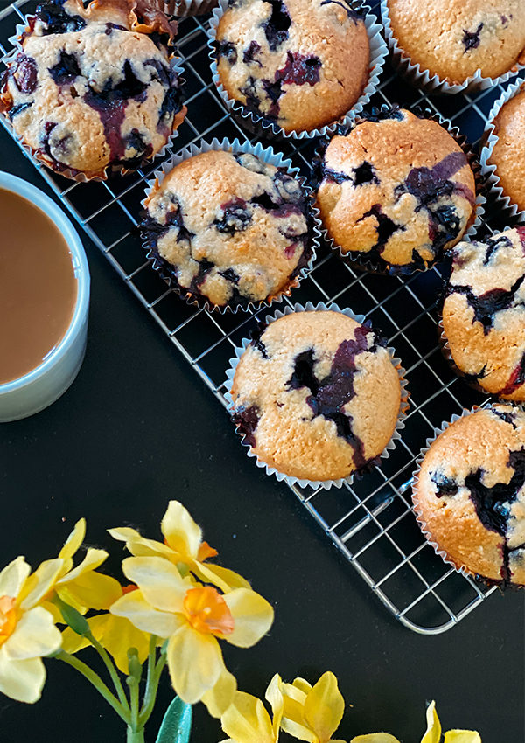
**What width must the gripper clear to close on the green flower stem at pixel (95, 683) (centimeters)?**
0.3 cm

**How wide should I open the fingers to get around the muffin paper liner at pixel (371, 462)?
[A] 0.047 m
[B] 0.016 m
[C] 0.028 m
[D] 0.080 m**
[D] 0.080 m

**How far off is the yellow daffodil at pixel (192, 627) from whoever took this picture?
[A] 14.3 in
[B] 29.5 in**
[A] 14.3 in

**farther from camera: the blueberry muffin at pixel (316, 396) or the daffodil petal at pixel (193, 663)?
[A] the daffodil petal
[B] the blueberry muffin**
[B] the blueberry muffin

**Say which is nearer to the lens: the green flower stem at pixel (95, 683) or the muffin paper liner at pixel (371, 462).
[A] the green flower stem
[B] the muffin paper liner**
[A] the green flower stem

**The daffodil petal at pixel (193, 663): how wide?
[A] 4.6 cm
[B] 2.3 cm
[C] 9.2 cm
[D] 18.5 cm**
[B] 2.3 cm

